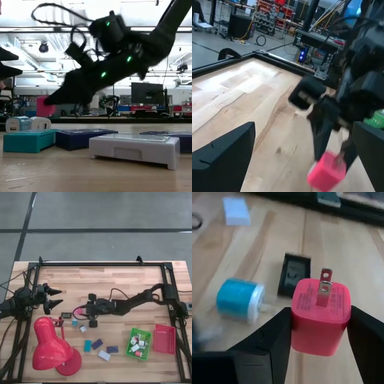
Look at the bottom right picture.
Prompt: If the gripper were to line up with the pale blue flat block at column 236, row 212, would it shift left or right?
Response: left

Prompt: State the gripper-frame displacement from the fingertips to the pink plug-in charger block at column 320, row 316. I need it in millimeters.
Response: left 4 mm, then up 9 mm, then back 15 mm

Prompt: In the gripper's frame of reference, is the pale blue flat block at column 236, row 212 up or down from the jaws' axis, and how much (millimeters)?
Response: up 69 mm

